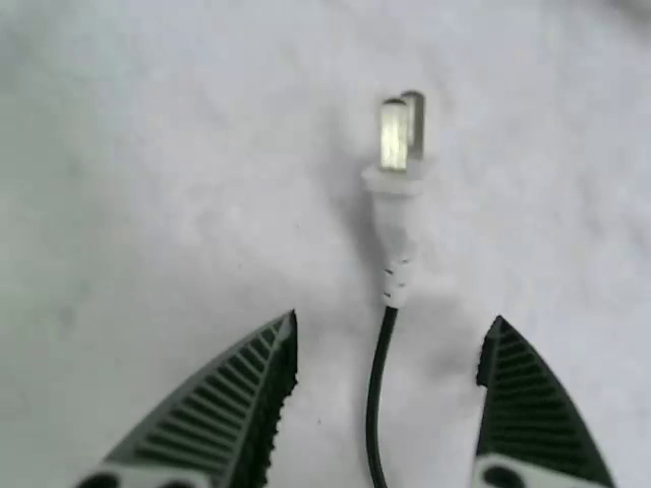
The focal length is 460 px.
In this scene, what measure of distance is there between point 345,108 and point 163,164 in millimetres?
54

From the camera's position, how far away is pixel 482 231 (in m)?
0.130

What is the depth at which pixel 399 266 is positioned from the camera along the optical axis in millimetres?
133

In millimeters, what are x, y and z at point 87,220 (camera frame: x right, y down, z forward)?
(-69, -6, 142)

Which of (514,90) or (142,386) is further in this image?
(142,386)

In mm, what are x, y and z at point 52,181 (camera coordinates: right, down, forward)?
(-78, -17, 138)

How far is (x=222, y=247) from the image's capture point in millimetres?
140

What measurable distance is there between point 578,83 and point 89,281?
0.151 m

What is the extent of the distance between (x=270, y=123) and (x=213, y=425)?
3.02 inches

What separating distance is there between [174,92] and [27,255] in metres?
0.074

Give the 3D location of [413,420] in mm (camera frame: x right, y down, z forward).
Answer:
(33, 61, 155)

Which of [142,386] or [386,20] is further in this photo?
[142,386]

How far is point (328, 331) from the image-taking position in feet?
0.481

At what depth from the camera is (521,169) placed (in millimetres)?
123

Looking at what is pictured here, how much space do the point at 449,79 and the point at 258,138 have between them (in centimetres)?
5.2

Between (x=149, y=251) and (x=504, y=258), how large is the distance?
10.6 cm

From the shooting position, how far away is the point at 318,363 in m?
0.151

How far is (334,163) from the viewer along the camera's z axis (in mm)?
127

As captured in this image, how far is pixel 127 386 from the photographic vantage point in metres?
0.162

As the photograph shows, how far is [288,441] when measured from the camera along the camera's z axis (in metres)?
0.164
